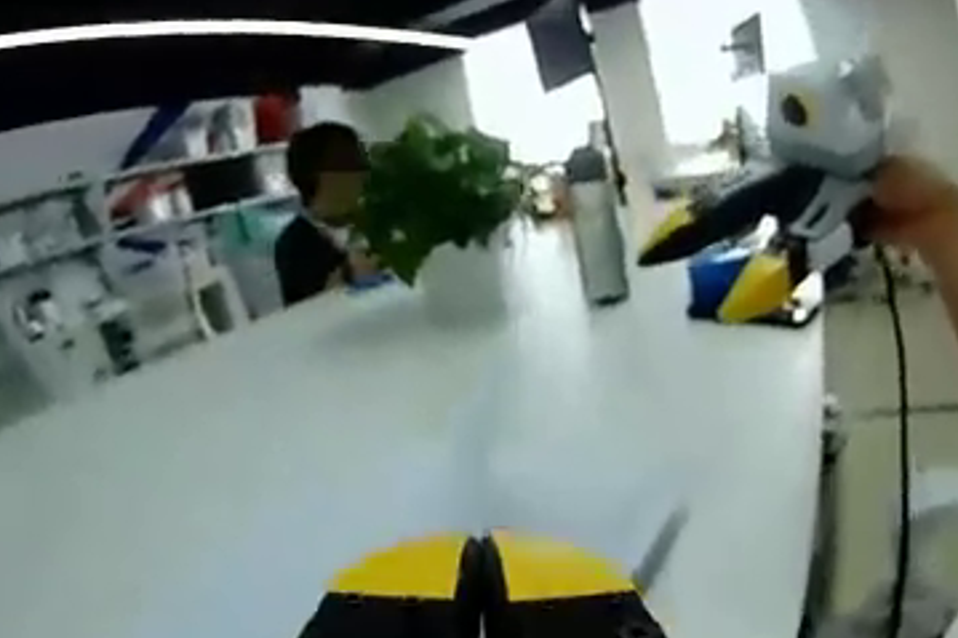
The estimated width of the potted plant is 22.6 cm.
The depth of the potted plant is 83.8 cm.
